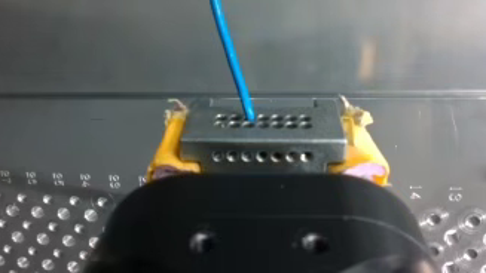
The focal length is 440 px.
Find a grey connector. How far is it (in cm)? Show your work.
Pixel: (260, 129)
Edges: (183, 134), (344, 134)
Size in pixels = 344 - 183 = 161 px
Actual size ≈ 4.4 cm
Depth = focal length × actual size / size in pixels = 440 × 4.4 / 161 = 12.0 cm
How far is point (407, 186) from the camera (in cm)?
24.2
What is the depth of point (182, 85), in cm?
25.5
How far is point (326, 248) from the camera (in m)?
0.074
